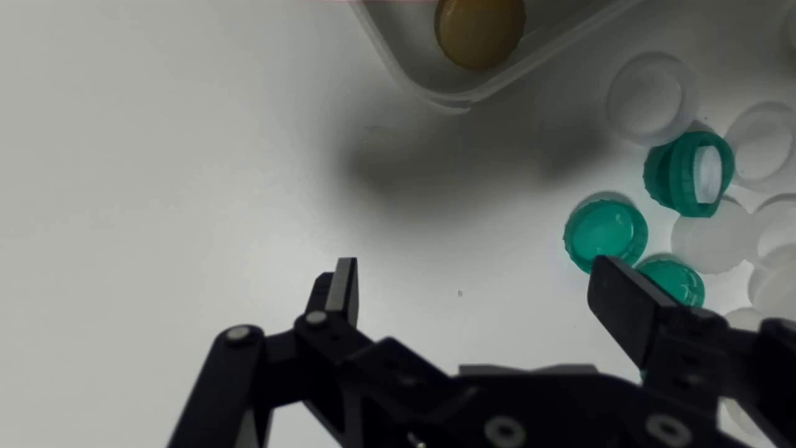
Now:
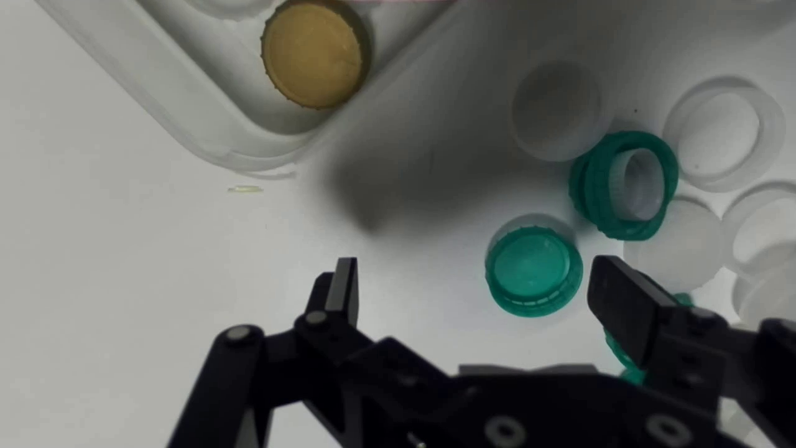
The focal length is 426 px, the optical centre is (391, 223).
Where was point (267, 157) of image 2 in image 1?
[407, 102]
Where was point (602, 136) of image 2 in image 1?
[679, 133]
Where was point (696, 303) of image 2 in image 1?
[721, 286]
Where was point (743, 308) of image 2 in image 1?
[757, 294]
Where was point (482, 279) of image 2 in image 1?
[561, 241]
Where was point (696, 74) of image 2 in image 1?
[755, 96]
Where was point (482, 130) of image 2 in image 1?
[587, 112]
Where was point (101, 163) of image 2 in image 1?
[255, 81]
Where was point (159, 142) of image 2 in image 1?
[314, 73]
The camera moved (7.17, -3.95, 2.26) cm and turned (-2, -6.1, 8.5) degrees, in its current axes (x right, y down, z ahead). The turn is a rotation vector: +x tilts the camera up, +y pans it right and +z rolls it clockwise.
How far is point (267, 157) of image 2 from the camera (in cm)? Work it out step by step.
Same point in image 1: (407, 102)
Lens distortion: small
With the camera's turn undone = (407, 102) rotated by (2, 6.1, -8.5) degrees = (433, 80)
Disparity in x = 433 − 267 = 166 px
Pixels from centre = 433 − 391 = 42 px
Depth = (focal length × move right − pixels from centre × move ahead) / disparity = (426 × 7.17 − 42 × 2.26) / 166 = (3054.42 − 94.92) / 166 = 2959.5 / 166 = 17.8 cm
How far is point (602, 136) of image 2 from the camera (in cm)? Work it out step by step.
Same point in image 1: (679, 133)
Lens distortion: small
With the camera's turn undone = (679, 133) rotated by (2, 6.1, -8.5) degrees = (734, 60)
Disparity in x = 734 − 602 = 132 px
Pixels from centre = 734 − 391 = 343 px
Depth = (focal length × move right − pixels from centre × move ahead) / disparity = (426 × 7.17 − 343 × 2.26) / 132 = (3054.42 − 775.18) / 132 = 2279.24 / 132 = 17.3 cm
